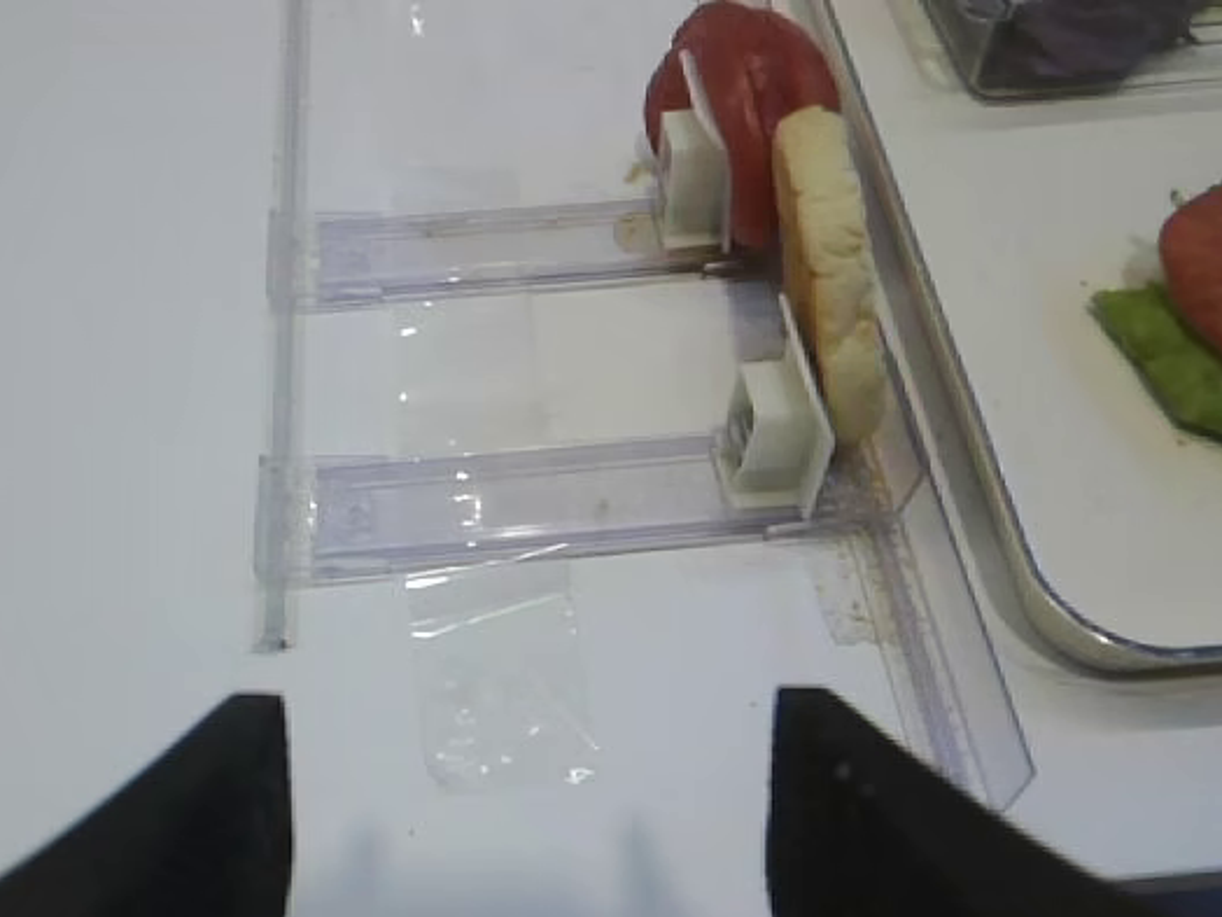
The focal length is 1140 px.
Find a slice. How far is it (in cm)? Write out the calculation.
Pixel: (817, 192)
Edges: (805, 108), (851, 443)
Apparent size = sqrt((851 - 805)**2 + (443 - 108)**2) = 338 px
True size ~ 8.7 cm
Depth = focal length * true size / apparent size = 1140 * 8.7 / 338 = 29.3 cm
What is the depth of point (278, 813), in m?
0.11
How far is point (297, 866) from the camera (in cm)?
27.3
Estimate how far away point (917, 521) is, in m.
0.32
